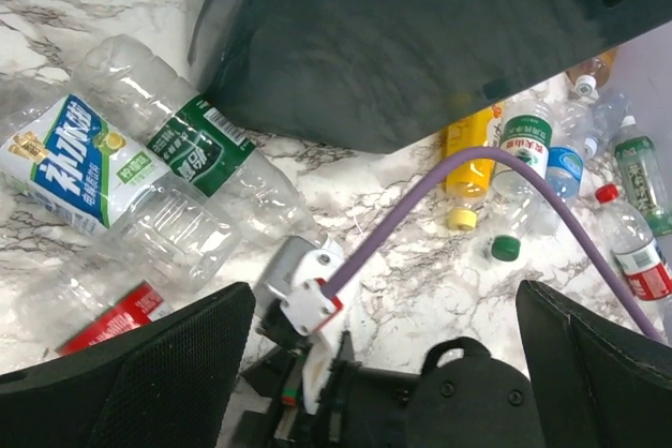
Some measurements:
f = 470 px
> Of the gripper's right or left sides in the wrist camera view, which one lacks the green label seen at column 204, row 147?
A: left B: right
B: right
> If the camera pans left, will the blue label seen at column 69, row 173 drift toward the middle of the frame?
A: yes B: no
A: yes
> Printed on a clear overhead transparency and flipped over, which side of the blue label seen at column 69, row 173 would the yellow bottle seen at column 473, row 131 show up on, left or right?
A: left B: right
A: left
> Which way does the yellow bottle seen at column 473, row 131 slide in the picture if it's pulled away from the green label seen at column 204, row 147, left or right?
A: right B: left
A: right
